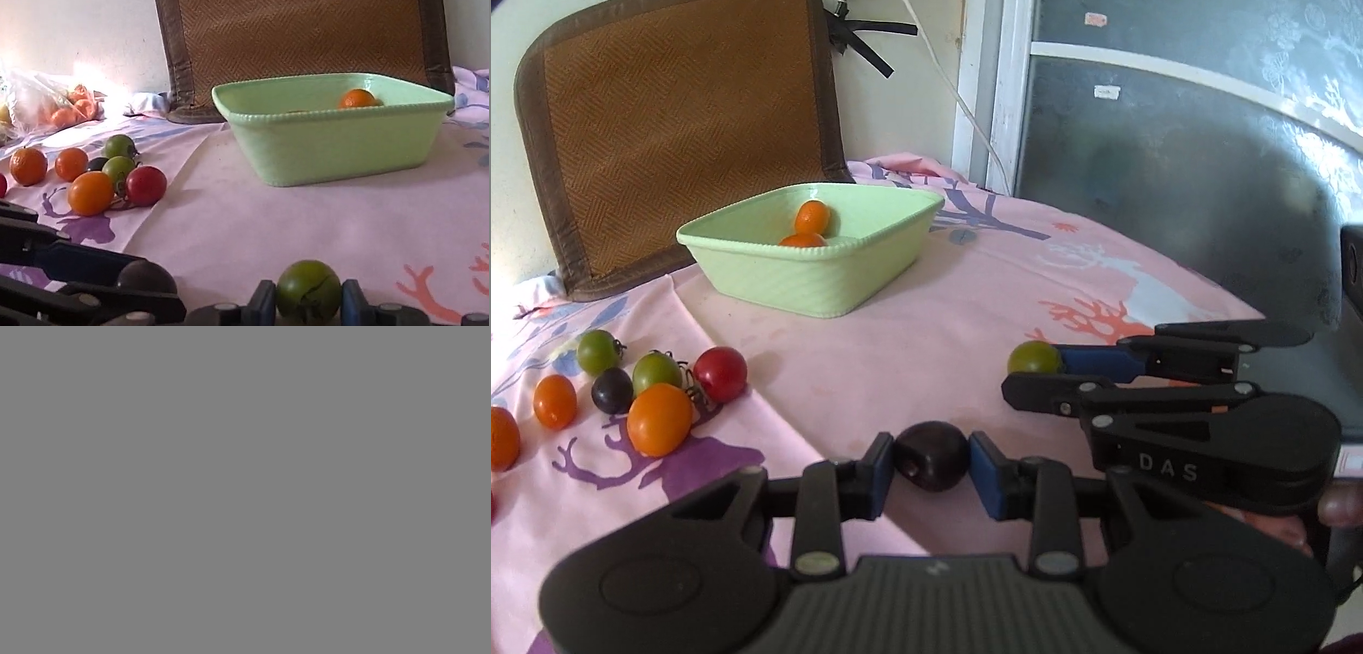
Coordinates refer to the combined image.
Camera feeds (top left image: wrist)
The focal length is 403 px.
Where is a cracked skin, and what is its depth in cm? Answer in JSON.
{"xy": [308, 292], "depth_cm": 13.6}
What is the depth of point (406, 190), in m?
0.263
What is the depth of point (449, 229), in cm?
21.8
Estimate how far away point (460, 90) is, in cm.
48.1
